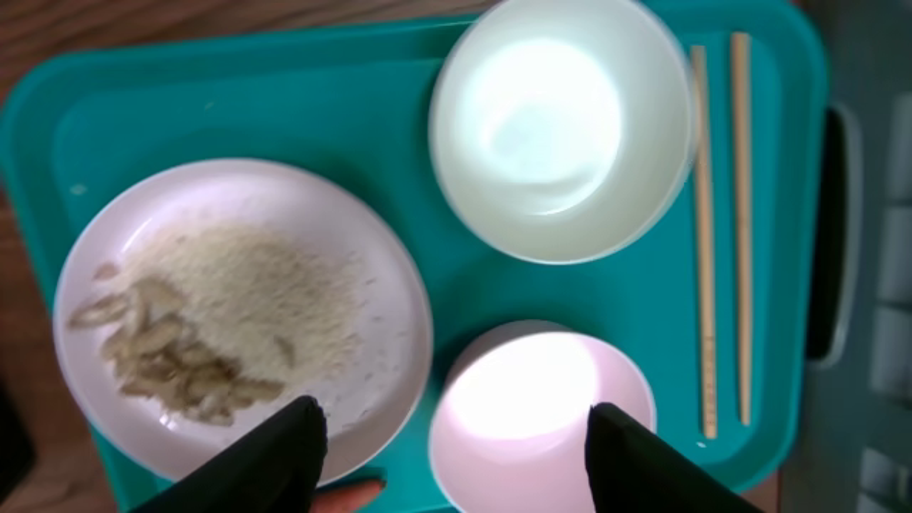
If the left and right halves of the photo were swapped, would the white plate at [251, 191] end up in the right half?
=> yes
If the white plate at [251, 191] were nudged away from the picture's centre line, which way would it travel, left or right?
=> left
